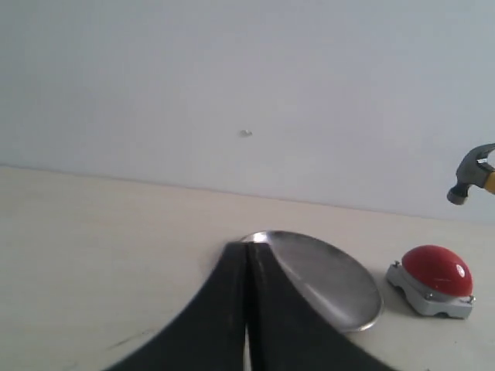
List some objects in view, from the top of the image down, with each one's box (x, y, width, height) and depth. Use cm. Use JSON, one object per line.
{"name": "silver metal bowl", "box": [242, 230, 142, 102], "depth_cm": 51.3}
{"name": "red dome push button", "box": [387, 245, 88, 73], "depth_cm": 49.8}

